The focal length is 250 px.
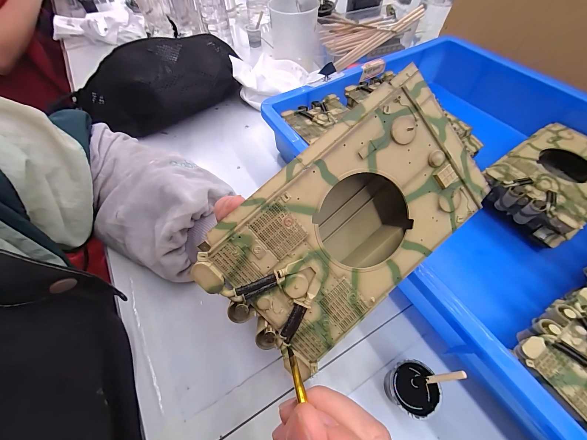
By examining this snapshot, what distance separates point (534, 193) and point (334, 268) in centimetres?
25.9

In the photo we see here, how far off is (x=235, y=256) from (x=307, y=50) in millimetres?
528

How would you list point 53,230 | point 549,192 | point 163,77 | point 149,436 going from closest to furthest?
point 149,436
point 53,230
point 549,192
point 163,77

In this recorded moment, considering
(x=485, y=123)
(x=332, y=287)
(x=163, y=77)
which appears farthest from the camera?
(x=485, y=123)

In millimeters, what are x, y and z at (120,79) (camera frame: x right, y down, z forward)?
(-248, -201, 358)

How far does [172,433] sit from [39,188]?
234 mm

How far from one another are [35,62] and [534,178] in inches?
43.42

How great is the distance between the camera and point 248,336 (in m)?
0.245

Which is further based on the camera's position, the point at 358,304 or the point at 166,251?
the point at 166,251

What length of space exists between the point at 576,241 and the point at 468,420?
239 millimetres

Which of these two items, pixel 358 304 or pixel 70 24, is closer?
pixel 358 304

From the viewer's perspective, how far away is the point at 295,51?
51.4cm

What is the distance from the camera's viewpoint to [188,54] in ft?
1.204

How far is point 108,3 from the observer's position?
697 mm

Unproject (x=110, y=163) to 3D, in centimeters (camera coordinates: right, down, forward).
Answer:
(-19.3, -6.0, 26.4)

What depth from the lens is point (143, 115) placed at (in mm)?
365

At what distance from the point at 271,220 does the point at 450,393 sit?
22.4 cm

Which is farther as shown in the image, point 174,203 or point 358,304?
point 174,203

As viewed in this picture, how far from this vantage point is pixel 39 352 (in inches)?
6.08

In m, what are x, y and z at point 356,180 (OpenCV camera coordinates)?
(0.045, -0.028, 0.176)

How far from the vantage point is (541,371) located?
173mm

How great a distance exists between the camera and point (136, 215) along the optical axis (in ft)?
0.784

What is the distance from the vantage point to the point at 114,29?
0.546m
